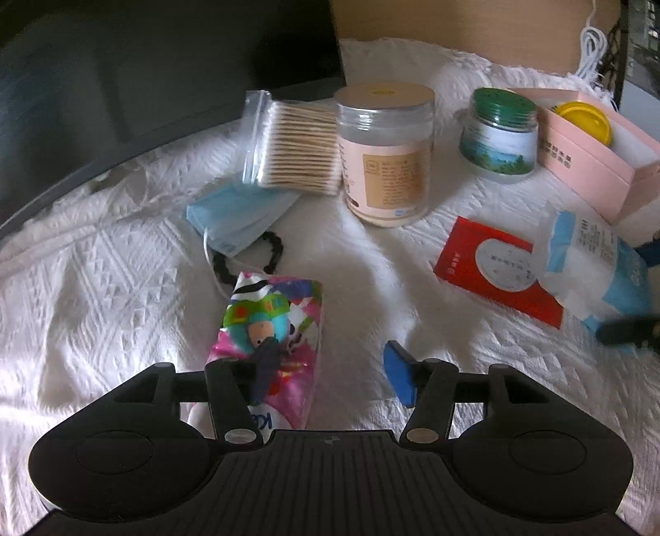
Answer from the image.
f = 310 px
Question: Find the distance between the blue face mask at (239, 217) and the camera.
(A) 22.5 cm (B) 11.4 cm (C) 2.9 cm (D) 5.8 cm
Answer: A

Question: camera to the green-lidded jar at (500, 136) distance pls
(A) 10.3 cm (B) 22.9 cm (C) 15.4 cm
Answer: B

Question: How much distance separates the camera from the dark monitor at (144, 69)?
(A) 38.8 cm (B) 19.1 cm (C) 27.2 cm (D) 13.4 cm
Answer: B

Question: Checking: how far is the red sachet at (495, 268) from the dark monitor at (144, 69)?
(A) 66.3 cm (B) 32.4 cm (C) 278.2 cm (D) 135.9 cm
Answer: B

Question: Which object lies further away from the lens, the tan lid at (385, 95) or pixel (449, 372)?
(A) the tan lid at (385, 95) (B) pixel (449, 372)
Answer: A

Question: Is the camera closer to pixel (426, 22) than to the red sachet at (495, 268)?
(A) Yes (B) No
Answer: B

